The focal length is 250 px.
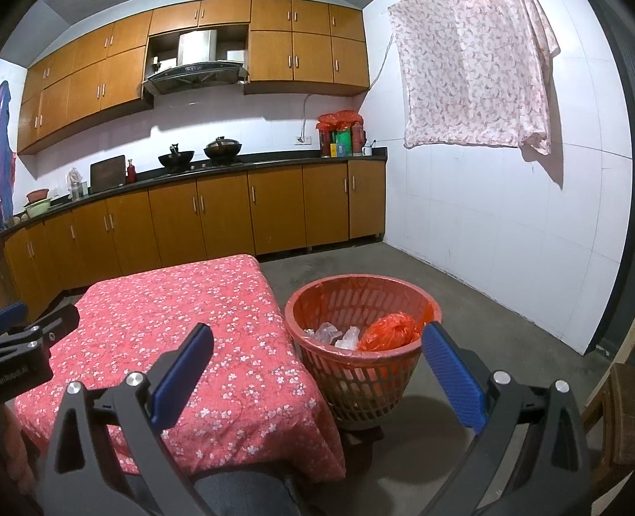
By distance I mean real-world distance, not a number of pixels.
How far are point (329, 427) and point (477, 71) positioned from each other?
5.915 ft

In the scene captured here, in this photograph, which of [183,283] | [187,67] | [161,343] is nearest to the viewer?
[161,343]

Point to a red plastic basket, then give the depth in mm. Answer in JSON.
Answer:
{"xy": [363, 293], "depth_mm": 564}

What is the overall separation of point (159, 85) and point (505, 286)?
9.379ft

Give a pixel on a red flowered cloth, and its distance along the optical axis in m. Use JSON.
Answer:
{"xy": [164, 313], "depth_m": 0.430}

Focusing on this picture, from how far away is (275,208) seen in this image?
1.849 metres

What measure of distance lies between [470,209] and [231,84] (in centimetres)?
223.3

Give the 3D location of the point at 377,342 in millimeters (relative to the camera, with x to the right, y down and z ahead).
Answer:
(89, 126, 357)

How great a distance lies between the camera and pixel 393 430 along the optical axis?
2.018 feet

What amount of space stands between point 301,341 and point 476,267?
4.559 feet

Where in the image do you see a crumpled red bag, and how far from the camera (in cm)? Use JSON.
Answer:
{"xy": [387, 332], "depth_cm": 36.2}

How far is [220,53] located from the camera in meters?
1.665

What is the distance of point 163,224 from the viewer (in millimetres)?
1585

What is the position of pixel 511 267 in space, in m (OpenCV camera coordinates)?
(1.051, 0.057, 1.078)

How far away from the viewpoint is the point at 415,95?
151.1 centimetres

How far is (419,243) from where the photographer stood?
1.816 metres

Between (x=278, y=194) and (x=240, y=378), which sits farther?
(x=278, y=194)

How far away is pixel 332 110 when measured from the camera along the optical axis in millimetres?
2237

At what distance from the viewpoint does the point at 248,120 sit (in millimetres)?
2029
